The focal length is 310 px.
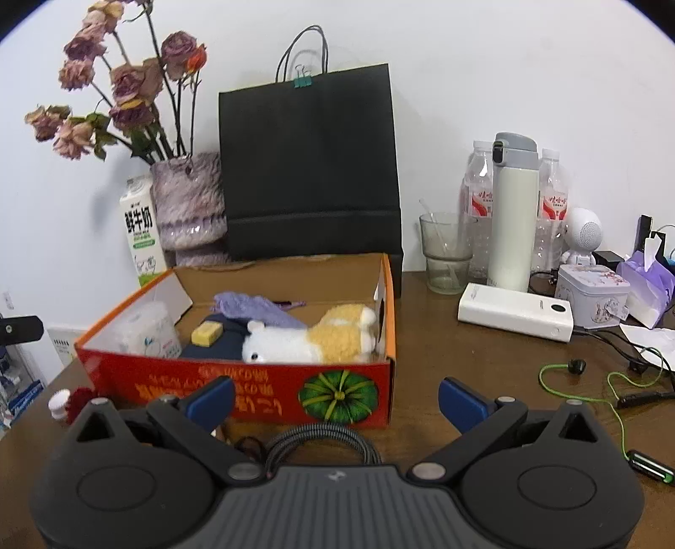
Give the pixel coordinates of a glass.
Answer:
[447,254]

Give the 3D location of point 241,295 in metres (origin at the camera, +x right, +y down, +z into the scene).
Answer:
(-0.129, -0.012, 0.406)

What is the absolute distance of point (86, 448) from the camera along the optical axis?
0.161ft

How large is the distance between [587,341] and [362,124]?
399 mm

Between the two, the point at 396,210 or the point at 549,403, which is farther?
the point at 396,210

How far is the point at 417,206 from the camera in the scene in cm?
50.7

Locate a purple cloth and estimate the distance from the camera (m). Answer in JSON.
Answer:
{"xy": [253, 311], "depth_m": 0.385}

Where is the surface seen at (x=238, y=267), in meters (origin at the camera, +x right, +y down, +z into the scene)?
(-0.144, -0.053, 0.437)

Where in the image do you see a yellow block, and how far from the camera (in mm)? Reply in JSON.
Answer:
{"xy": [206, 334], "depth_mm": 291}

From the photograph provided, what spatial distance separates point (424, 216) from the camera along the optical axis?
0.441 metres

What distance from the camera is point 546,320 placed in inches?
12.15

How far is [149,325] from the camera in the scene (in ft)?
0.878

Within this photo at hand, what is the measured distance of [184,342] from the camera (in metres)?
0.380

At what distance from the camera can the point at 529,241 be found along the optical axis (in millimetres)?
357

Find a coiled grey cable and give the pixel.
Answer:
(320, 439)

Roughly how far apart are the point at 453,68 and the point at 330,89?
0.228 meters

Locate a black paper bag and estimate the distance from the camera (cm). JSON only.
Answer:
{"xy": [310, 165], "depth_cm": 39.8}

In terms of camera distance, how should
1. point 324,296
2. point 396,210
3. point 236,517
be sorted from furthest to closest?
point 324,296, point 396,210, point 236,517

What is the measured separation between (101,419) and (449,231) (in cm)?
42.0

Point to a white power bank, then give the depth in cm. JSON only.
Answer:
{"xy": [514, 313], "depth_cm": 33.1}

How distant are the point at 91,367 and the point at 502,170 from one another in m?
0.532

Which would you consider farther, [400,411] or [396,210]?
[396,210]

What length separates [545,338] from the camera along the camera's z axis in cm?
31.9
